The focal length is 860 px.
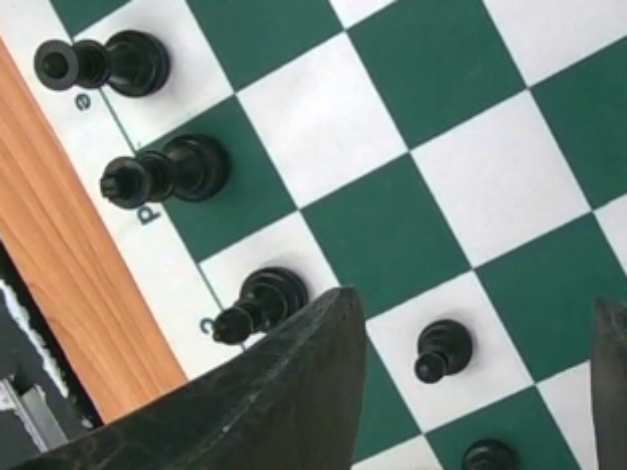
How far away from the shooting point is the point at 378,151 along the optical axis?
24.0cm

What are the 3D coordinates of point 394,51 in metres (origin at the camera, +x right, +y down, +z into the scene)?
(0.022, -0.050, 0.233)

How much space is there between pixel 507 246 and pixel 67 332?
14.2cm

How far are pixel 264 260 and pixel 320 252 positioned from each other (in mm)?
18

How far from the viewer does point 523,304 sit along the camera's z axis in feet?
0.77

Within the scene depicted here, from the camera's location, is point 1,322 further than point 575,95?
Yes

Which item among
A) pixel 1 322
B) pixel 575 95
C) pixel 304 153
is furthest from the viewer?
pixel 1 322

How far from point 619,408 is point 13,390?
24.6cm

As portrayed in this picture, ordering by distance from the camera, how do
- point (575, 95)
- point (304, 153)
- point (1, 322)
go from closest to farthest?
point (575, 95), point (304, 153), point (1, 322)

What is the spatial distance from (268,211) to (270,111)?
0.03 meters

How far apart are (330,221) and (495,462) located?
82mm

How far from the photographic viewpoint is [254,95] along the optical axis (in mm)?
251

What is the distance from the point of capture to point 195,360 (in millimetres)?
274

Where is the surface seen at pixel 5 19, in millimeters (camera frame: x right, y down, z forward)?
(-87, -63, 275)

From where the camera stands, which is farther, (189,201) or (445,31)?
(189,201)

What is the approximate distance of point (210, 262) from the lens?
26.6 cm

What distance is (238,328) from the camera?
9.14 inches

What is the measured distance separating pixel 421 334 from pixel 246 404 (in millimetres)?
147

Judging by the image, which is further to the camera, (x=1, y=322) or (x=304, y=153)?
(x=1, y=322)

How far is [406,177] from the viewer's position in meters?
0.24

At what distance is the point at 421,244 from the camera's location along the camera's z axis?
0.791 feet

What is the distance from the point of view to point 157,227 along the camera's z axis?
0.27 meters

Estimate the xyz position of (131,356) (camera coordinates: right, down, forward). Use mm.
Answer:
(-53, 37, 284)
